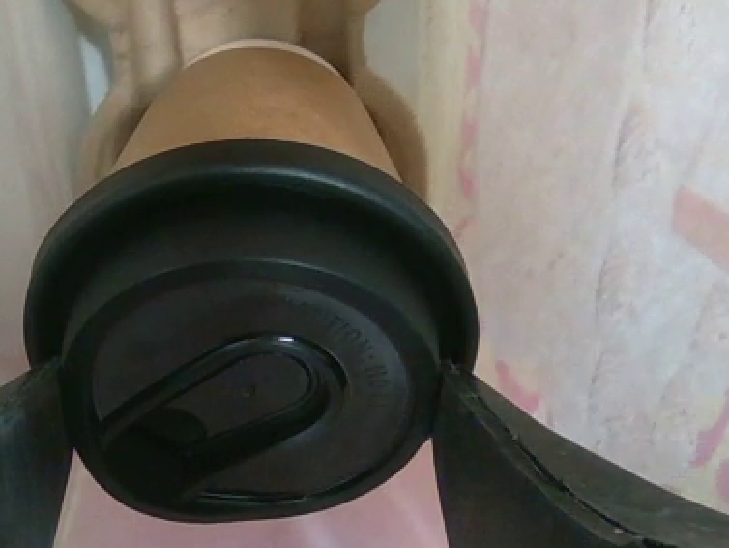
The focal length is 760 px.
- I'd like the distance from the camera to the coffee at (248, 334). In cm, please. Roughly is fine. Reply in plain English.
- Looking through the camera, the coffee at (248, 334) is about 13 cm away.
- What's the depth of the surface at (509, 488) in this frame, in cm? Roughly is fine. Reply in plain English.
- The camera's distance to the surface at (509, 488) comes out to 10 cm.
- Estimate the distance from the camera to the surface at (219, 233). In cm, please. Roughly is fine. Reply in plain English.
- The depth of the surface at (219, 233) is 12 cm.
- Quick one: depth of the surface at (103, 231), in cm? Roughly is fine. Reply in plain English.
- The camera sees the surface at (103, 231) at a depth of 13 cm.
- From where this photo was taken, how far away is the surface at (335, 457), in cm? Roughly is fine. Reply in plain English.
- The surface at (335, 457) sits 15 cm from the camera.
- How far is the surface at (45, 361) from me, looking through this camera, in cm? Roughly is fine. Reply in plain English.
- Looking through the camera, the surface at (45, 361) is about 14 cm away.
- Tell me the distance from the camera to the surface at (155, 442). In cm, please. Roughly is fine. Reply in plain English.
- The scene depth at the surface at (155, 442) is 15 cm.
- Depth to the surface at (142, 438), please. In cm, please. Roughly is fine. Reply in plain English.
- The distance from the camera to the surface at (142, 438) is 14 cm.
